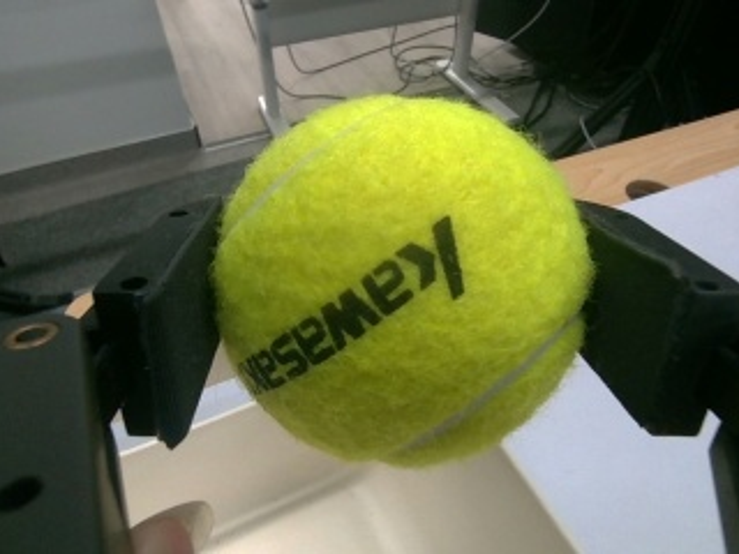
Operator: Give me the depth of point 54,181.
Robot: ~151.9 centimeters
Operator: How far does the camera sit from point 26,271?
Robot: ~129.9 centimeters
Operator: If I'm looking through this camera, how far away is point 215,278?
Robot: ~9.3 centimeters
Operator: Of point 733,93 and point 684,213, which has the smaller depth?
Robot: Point 684,213
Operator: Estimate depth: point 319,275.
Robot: ~8.0 centimeters
